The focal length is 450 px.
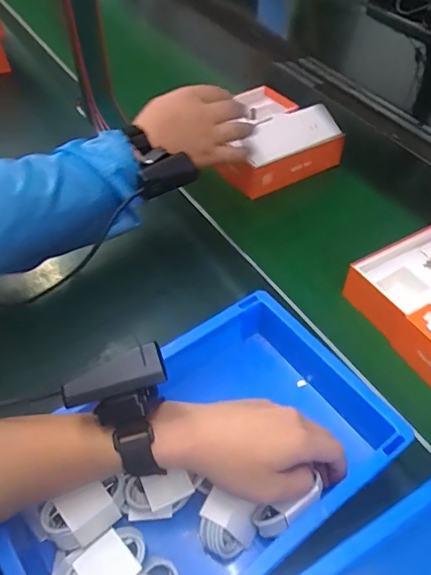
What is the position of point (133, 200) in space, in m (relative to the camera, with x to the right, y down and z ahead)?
(-0.087, -0.095, 0.533)

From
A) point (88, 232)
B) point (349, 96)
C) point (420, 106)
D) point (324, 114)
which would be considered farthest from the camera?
point (420, 106)

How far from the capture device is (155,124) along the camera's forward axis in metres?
0.582

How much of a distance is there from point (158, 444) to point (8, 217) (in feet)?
0.935

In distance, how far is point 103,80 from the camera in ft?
2.696

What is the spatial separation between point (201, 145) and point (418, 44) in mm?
988

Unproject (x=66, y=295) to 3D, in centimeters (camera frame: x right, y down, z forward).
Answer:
(-18.5, 1.4, 60.9)

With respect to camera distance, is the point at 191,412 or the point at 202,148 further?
the point at 202,148

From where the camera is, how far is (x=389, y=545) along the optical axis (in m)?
0.353

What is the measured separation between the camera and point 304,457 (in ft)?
1.051

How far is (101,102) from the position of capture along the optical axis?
2.852 ft

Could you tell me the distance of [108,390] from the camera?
31.7 cm

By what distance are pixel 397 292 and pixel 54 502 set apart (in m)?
0.425

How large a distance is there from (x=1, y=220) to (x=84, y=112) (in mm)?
466

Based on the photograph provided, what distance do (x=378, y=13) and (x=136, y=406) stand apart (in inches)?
54.80

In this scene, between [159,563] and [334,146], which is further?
[334,146]

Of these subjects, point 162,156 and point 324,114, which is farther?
point 324,114

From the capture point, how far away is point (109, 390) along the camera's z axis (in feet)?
1.040

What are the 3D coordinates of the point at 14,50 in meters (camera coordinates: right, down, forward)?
(-0.377, -0.451, 0.961)

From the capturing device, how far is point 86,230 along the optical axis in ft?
1.712

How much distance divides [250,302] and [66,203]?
0.715 feet

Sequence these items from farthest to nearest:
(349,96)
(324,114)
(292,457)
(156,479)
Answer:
(349,96)
(324,114)
(156,479)
(292,457)

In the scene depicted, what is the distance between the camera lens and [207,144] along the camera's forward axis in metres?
0.566
